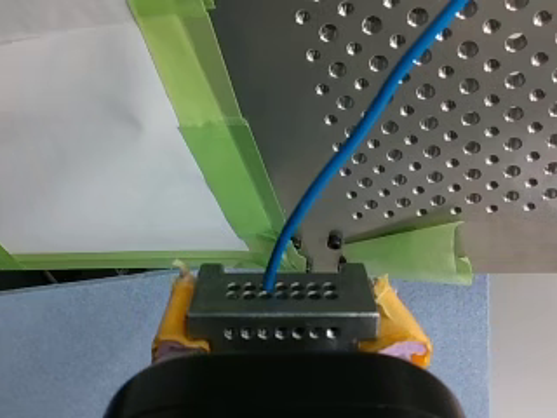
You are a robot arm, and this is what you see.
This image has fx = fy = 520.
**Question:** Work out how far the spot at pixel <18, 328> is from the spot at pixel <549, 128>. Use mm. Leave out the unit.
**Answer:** 485

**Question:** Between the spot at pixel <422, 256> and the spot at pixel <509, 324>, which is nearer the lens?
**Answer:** spot at pixel <422, 256>

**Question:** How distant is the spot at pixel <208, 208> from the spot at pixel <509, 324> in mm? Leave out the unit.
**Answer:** 319

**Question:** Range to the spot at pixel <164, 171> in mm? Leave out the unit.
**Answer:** 352

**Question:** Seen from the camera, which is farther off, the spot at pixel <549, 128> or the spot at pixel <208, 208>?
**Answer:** spot at pixel <208, 208>

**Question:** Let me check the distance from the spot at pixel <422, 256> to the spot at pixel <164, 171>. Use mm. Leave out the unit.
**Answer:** 182

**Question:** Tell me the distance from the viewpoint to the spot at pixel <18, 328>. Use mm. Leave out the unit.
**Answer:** 509

